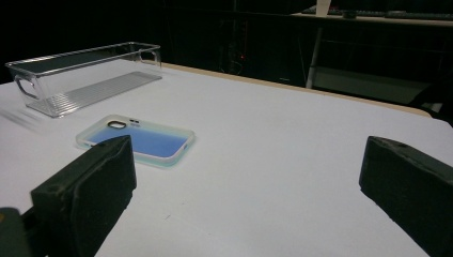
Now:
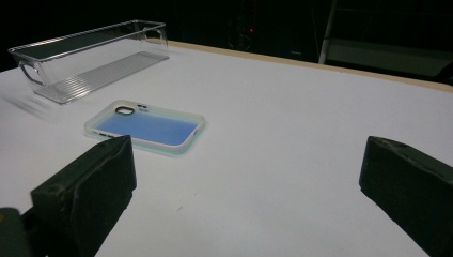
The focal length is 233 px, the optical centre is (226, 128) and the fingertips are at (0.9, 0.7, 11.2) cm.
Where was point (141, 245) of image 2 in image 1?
[128, 252]
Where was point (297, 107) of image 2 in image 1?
[284, 126]
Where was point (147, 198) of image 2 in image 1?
[137, 207]
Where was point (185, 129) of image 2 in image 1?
[175, 142]
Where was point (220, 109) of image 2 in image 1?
[210, 126]
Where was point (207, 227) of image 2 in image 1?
[194, 235]
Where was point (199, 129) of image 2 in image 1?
[189, 143]
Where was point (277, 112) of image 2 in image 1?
[265, 130]
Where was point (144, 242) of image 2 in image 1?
[132, 249]
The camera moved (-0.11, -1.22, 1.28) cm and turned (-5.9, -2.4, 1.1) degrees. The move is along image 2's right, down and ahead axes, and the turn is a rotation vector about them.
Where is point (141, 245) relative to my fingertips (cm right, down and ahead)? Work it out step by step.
In image 1: (128, 252)
Lens distortion: small
Corrected for the turn = (128, 252) rotated by (5.9, 2.4, -1.1) degrees = (146, 223)
Shift in y = 223 - 245 = -22 px
Pixels from centre = 223 - 128 = 95 px
Depth = (focal length * move down - pixels from centre * move ahead) / shift = (233 * (-1.22) - 95 * 1.28) / (-22) = (-284.26 - 121.6) / (-22) = -405.86 / (-22) = 18.4 cm
Right of the camera = (x - centre x) * depth / focal length = (141 - 226) * 18.4 / 233 = -6.7 cm
Down from the camera = (y - centre y) * depth / focal length = (245 - 128) * 18.4 / 233 = 9.2 cm
From the fingertips = (right, down, depth) - fingertips = (-6.7, 9.2, 18.4) - (0.9, 0.7, 11.2) = (-7.6, 8.5, 7.2) cm
Would the fingertips close on that exact spot? no
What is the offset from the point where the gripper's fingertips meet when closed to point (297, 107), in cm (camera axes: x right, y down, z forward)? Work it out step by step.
In image 1: (284, 126)
Lens distortion: small
Corrected for the turn = (284, 126) rotated by (5.9, 2.4, -1.1) degrees = (295, 101)
Shift in y = 101 - 107 = -6 px, too small to triangulate
Depth ~ 34.2 cm
Right of the camera = (x - centre x) * depth / focal length = (297 - 226) * 34.2 / 233 = 10.4 cm
Down from the camera = (y - centre y) * depth / focal length = (107 - 128) * 34.2 / 233 = -3.1 cm
From the fingertips = (right, down, depth) - fingertips = (10.4, -3.1, 34.2) - (0.9, 0.7, 11.2) = (9.5, -3.8, 23.0) cm
Would the fingertips close on that exact spot? no
